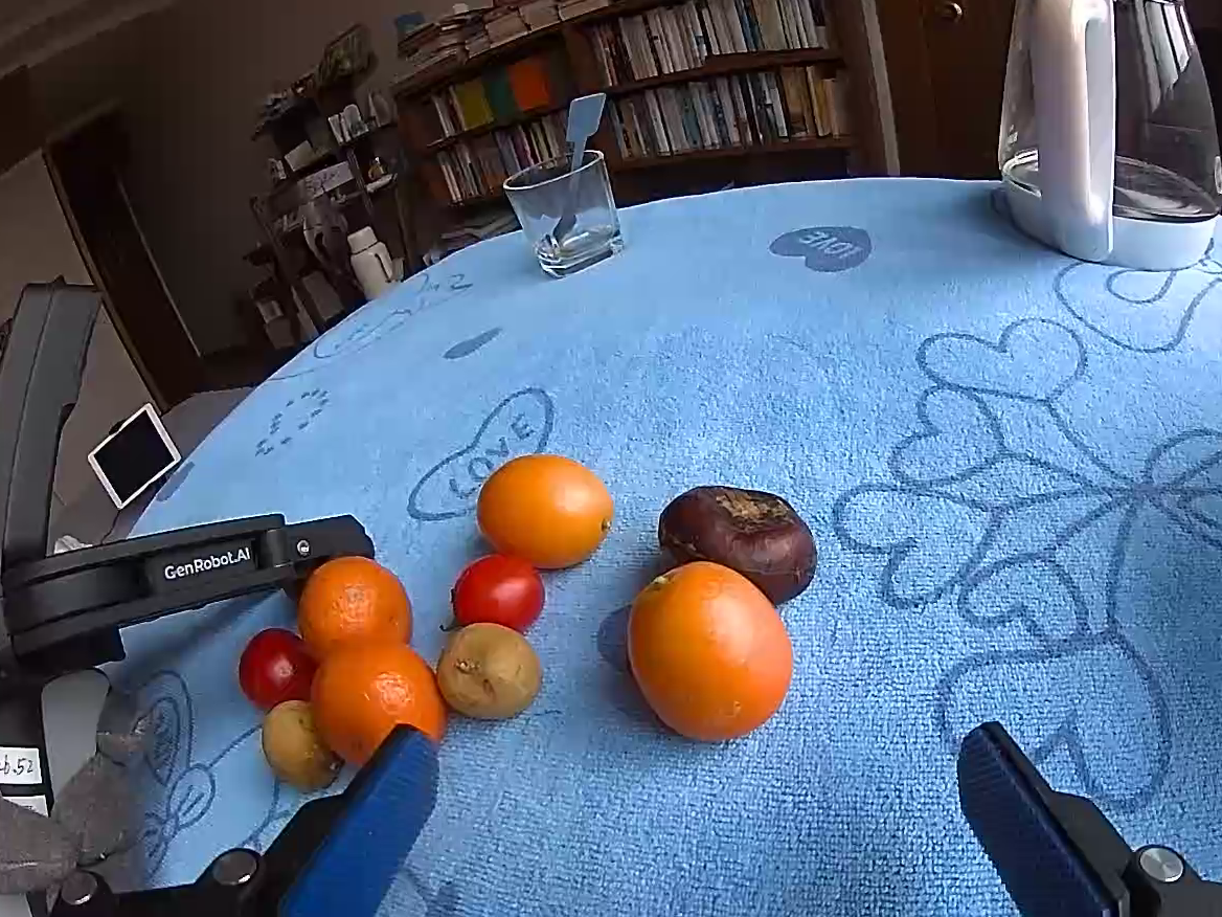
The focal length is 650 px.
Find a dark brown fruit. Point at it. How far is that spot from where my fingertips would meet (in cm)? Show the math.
Where the fingertips would meet: at (697, 727), depth ≈ 12.9 cm
Dark brown fruit: at (739, 540), depth ≈ 16.5 cm
Ahead = object depth - fingertip depth = 16.5 - 12.9 = 3.6 cm
Right of the fingertips ≈ 1.1 cm
Down from the fingertips ≈ -3.9 cm
Distance = sqrt(ahead^2 + right^2 + down^2) = sqrt(3.6^2 + 1.1^2 + (-3.9)^2) = 5.4 cm
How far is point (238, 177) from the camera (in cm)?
247.6
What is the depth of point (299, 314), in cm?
275.5
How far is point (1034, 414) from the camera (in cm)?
20.9
